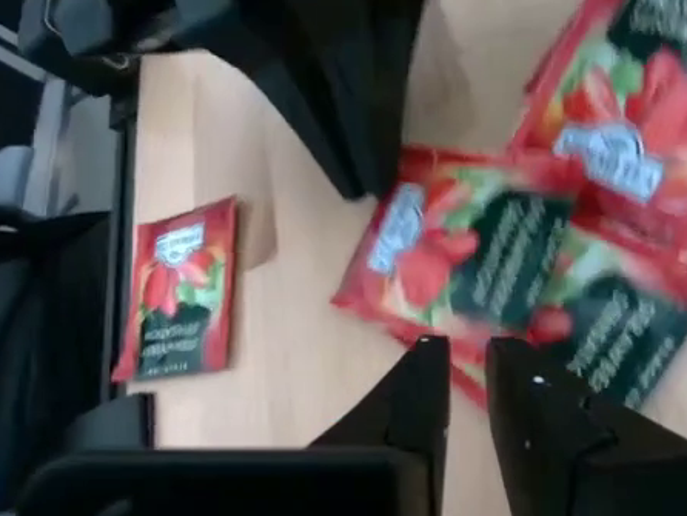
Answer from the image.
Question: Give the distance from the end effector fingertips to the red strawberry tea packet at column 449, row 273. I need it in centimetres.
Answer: 4.6

